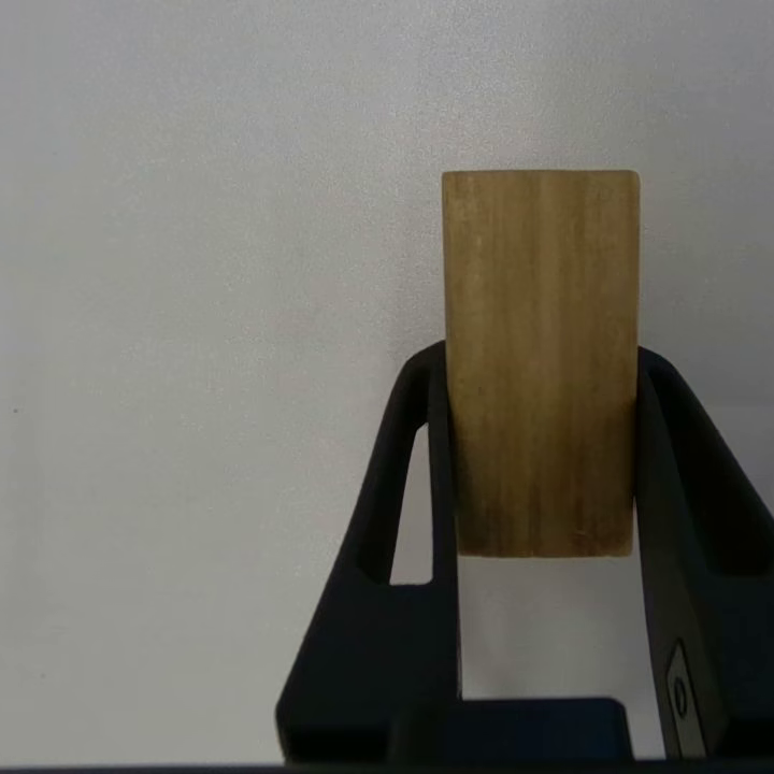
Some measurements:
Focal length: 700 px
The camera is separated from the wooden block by 10 cm.
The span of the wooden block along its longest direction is 6 cm.
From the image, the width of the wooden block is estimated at 3 cm.
